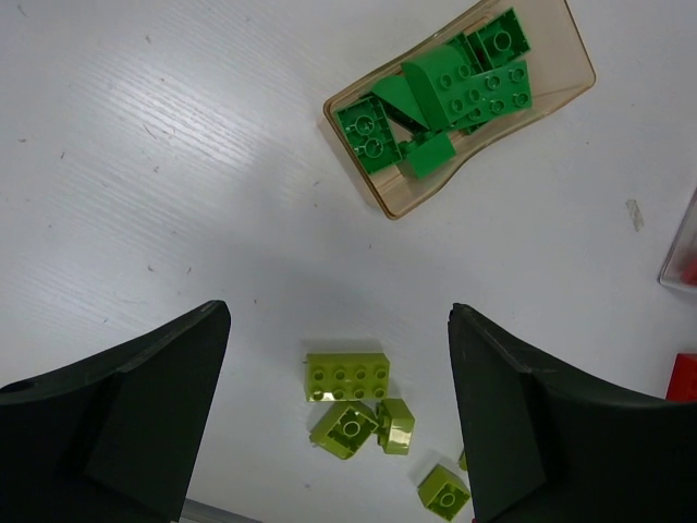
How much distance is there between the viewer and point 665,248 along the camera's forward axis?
0.382 m

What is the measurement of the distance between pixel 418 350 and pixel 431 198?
0.123 metres

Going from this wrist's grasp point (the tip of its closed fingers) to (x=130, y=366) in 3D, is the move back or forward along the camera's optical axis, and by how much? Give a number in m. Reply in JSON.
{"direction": "back", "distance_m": 0.061}

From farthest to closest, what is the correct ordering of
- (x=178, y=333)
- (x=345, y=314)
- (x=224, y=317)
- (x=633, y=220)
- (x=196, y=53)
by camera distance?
(x=633, y=220) > (x=345, y=314) > (x=196, y=53) > (x=224, y=317) > (x=178, y=333)

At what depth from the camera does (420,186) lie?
29.9 centimetres

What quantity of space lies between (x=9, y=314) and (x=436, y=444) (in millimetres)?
343

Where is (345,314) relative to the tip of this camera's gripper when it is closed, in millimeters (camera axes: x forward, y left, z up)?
(184, -4, -21)

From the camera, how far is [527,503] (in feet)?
0.255

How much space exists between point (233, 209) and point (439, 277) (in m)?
0.166

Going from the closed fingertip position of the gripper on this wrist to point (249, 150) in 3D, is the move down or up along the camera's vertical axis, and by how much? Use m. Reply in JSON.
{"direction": "up", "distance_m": 0.096}

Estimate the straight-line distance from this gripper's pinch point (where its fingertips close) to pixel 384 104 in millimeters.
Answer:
185

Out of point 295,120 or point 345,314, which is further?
point 345,314

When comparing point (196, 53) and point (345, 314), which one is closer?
point (196, 53)

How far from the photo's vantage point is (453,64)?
0.265 meters

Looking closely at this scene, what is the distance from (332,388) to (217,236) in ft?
0.460

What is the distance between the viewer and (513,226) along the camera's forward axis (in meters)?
0.346

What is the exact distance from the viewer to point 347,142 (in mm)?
282

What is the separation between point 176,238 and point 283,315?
0.094 m

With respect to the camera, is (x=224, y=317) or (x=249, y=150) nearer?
(x=224, y=317)

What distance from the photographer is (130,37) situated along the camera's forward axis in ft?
0.875

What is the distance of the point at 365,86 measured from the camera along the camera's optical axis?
0.920ft

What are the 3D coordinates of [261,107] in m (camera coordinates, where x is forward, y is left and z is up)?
(0.291, 0.059, 0.108)

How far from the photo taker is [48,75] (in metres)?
0.263

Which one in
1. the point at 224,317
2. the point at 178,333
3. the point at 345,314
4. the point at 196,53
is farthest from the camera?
the point at 345,314

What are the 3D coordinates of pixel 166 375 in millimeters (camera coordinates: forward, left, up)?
(103, 44, -27)

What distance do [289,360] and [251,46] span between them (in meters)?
0.225

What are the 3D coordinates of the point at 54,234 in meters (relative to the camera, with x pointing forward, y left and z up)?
(0.282, 0.195, 0.020)
